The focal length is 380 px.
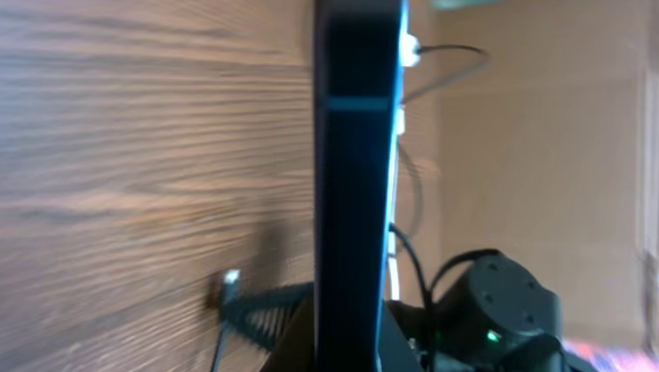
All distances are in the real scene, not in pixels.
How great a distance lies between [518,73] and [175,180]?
872 mm

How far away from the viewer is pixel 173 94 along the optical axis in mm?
263

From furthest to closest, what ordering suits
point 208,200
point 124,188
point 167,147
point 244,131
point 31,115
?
point 244,131, point 208,200, point 167,147, point 124,188, point 31,115

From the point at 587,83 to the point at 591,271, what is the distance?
42.2 centimetres

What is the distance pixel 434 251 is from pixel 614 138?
1.514 ft

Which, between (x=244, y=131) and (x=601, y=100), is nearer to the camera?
(x=244, y=131)

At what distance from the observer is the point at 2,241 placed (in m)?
0.179

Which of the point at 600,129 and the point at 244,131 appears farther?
the point at 600,129

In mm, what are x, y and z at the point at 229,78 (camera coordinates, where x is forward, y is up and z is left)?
(309, 88, 83)

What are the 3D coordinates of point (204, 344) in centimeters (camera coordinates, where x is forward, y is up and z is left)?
(28.7, -12.1, 9.5)

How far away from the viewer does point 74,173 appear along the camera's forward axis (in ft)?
0.676

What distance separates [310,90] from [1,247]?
30.9 cm

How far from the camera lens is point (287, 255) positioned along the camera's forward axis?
1.256 feet

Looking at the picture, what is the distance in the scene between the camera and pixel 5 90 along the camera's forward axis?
179mm

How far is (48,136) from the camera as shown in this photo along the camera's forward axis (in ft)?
0.639

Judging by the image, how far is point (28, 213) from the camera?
0.187m

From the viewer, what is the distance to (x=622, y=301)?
82.0 cm

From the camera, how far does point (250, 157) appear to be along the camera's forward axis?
0.333 m

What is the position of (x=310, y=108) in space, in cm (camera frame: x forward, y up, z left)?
(42.1, 8.6, 2.2)

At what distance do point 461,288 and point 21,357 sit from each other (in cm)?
25.2

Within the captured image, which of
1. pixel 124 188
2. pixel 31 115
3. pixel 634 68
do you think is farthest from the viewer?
pixel 634 68

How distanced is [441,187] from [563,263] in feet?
1.078

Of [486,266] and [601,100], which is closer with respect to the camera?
[486,266]
